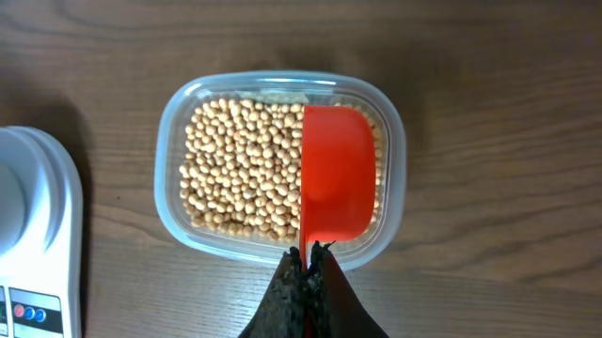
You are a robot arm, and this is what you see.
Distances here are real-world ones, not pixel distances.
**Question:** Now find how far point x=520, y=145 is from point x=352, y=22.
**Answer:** about 16.0 cm

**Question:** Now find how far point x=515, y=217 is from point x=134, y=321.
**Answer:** about 34.5 cm

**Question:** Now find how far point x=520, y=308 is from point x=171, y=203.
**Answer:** about 25.9 cm

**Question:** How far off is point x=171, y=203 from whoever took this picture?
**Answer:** about 20.9 cm

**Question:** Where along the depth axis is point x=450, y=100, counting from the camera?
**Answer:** about 23.2 cm

